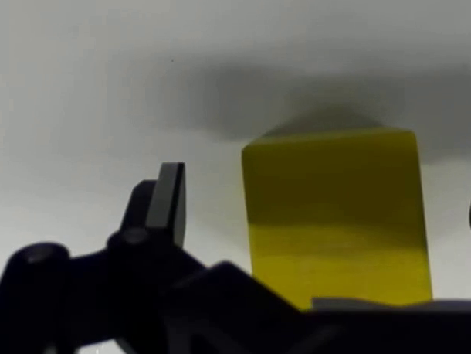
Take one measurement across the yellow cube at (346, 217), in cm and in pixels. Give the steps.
Physical size ≈ 5.0 cm
Opposite edges: (248, 226), (423, 210)
Size in the image = √((423 − 248)² + (226 − 210)²) = 176 px
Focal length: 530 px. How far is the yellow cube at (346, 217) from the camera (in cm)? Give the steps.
Distance from the camera = focal length × physical size / size in the image = 530 × 5.0 / 176 = 15.1 cm
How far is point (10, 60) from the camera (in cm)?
21.9
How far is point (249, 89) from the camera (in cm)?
20.4
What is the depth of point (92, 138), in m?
0.214
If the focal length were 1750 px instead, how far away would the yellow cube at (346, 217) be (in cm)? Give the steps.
Distance from the camera = focal length × physical size / size in the image = 1750 × 5.0 / 176 = 49.7 cm
